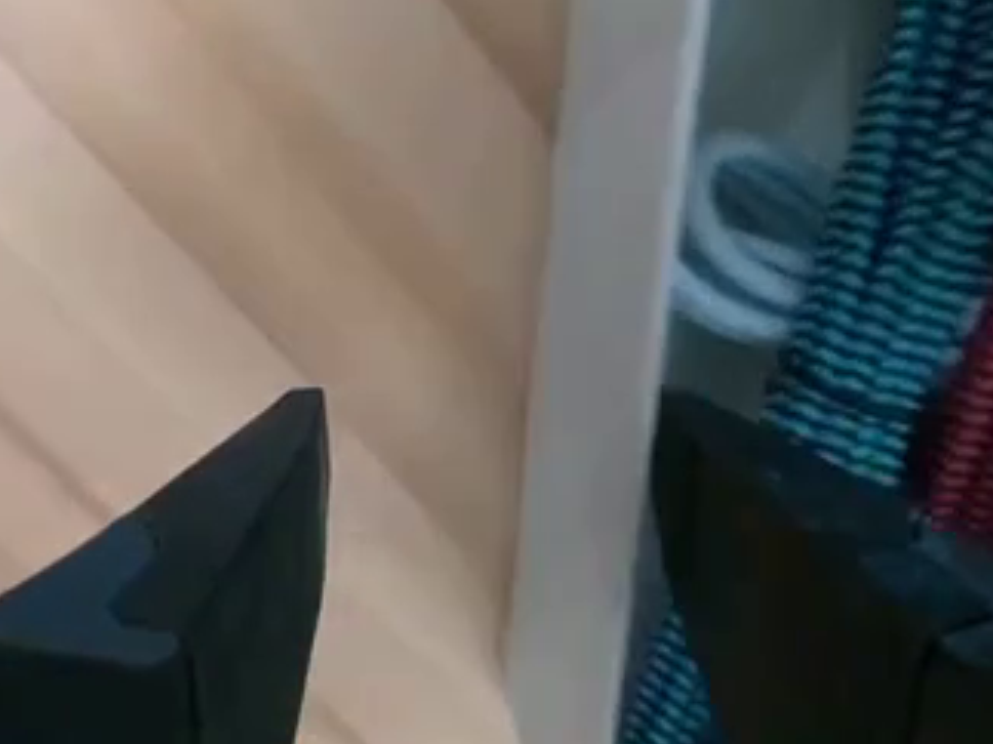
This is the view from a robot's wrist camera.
Operator: Move the jaws to point at the pale coil at column 754, row 225: how far each way?
Robot: right: 41 mm; up: 8 mm
Operator: How much more forward travel do the fingers need to be level with the pale coil at column 754, row 225?
Robot: 43 mm
